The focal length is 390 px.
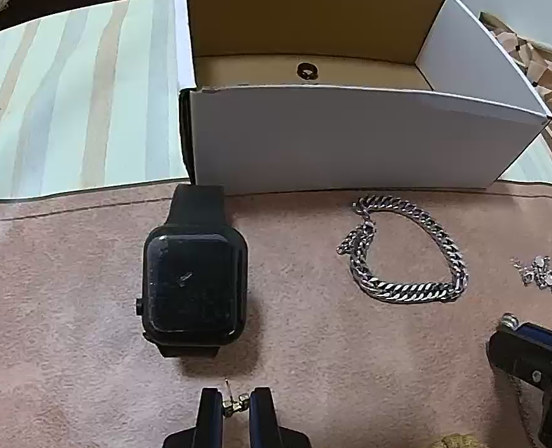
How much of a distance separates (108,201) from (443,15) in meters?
0.246

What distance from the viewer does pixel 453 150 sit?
0.181m

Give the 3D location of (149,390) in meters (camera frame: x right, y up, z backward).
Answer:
(-0.050, -0.065, -0.138)

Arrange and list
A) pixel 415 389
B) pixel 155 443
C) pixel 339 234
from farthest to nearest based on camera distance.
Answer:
pixel 339 234 > pixel 415 389 > pixel 155 443

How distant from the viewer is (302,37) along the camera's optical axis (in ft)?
0.790

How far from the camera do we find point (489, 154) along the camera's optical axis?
18.7 centimetres

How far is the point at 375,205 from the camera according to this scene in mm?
198

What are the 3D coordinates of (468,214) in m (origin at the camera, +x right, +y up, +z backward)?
(0.112, 0.010, -0.208)

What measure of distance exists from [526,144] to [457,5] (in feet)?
0.349

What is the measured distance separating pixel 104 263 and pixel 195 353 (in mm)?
70

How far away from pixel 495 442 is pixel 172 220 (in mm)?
178

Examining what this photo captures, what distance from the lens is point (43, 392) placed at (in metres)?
0.129

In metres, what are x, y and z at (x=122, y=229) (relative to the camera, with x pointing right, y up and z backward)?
(-0.072, -0.001, -0.173)

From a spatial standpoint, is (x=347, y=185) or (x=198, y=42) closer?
(x=347, y=185)

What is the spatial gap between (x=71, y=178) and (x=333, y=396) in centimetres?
16.7

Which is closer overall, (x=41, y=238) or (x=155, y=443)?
(x=155, y=443)

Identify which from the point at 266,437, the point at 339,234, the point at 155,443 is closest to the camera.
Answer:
the point at 266,437

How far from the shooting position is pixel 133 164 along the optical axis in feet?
0.631

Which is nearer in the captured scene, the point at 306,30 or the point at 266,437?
the point at 266,437

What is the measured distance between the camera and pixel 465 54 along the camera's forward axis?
21.7 centimetres

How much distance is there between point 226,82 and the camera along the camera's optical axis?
9.05 inches

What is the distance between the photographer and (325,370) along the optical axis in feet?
0.502

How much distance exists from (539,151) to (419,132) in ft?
0.572
